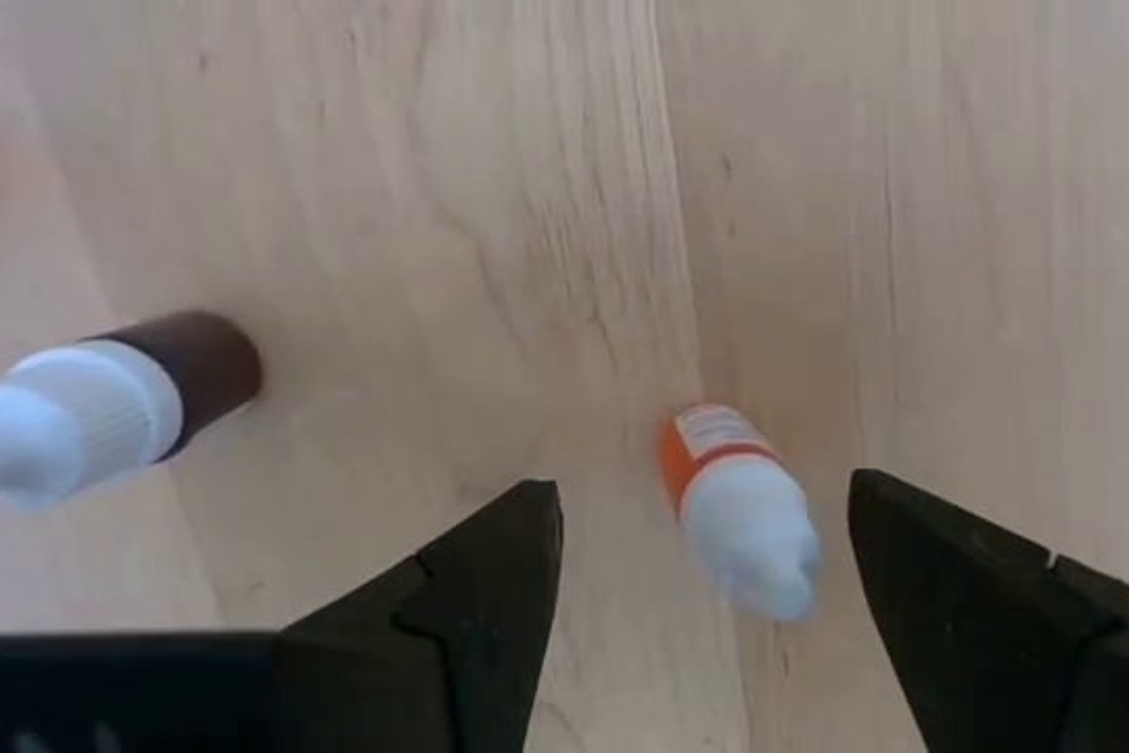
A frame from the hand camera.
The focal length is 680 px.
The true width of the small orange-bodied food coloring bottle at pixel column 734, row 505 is 1.6 cm.
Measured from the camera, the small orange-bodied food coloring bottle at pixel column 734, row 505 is 8.4 cm away.
